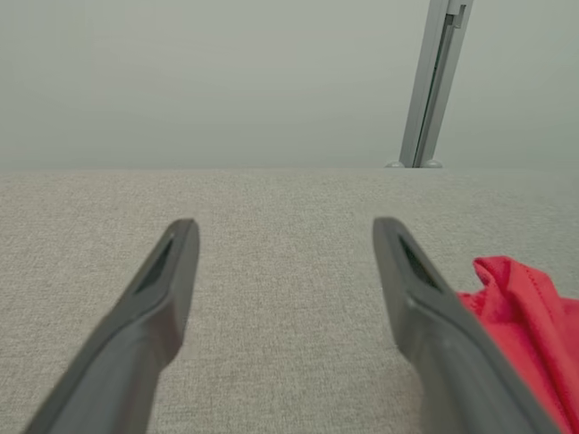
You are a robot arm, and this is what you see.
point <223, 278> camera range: 287 millimetres
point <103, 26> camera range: 623 millimetres
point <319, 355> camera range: 236 millimetres
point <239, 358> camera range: 235 millimetres
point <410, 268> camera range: 92 millimetres
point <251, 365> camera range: 231 millimetres
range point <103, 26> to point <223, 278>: 516 millimetres
